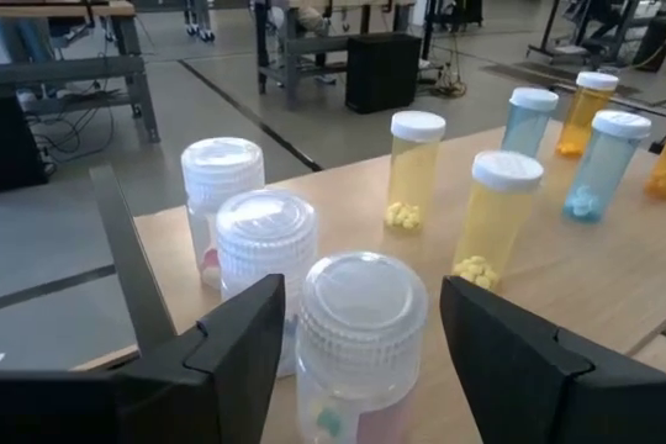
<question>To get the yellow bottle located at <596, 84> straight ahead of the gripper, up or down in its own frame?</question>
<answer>up</answer>
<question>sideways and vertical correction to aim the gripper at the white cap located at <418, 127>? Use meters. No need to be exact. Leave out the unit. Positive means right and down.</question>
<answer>[0.03, -0.03]</answer>
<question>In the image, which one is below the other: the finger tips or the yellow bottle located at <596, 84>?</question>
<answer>the finger tips</answer>
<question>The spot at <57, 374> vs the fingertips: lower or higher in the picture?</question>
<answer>lower</answer>
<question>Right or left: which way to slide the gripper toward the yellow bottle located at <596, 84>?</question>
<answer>right</answer>
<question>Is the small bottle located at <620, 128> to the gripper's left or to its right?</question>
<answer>right</answer>
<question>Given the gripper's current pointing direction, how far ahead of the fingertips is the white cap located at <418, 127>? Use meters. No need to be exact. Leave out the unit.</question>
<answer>0.10</answer>
